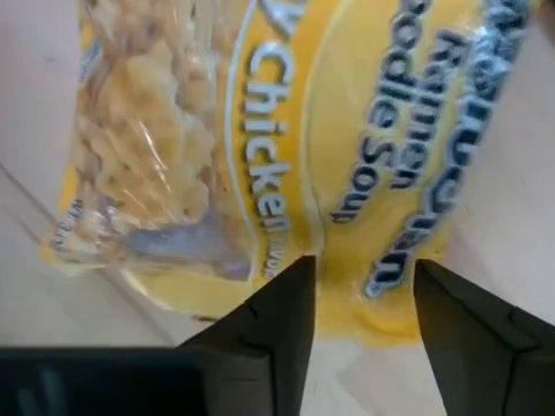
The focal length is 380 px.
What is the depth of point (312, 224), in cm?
9.3
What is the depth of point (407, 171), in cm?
8.7
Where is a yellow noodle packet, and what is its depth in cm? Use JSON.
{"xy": [281, 117], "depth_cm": 8.3}
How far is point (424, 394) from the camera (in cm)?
14.3
